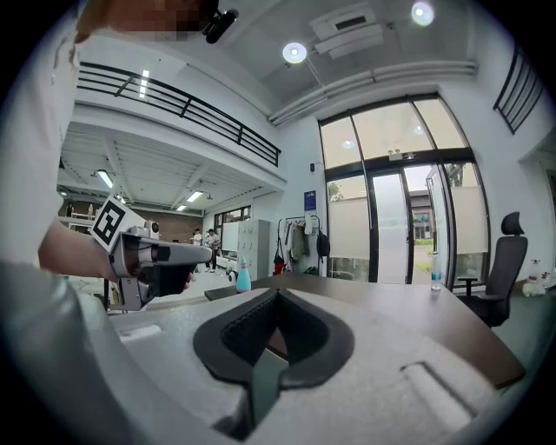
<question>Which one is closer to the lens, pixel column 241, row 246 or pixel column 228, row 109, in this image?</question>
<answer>pixel column 228, row 109</answer>
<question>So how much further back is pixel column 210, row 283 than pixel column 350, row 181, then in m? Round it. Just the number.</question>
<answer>0.7</answer>
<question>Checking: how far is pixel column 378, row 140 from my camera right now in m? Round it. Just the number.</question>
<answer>2.2</answer>
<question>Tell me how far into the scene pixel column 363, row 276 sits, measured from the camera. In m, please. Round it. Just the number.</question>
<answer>2.3</answer>
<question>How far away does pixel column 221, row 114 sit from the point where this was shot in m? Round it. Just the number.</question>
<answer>2.1</answer>
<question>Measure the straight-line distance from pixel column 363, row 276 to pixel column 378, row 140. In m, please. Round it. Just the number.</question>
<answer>3.0</answer>
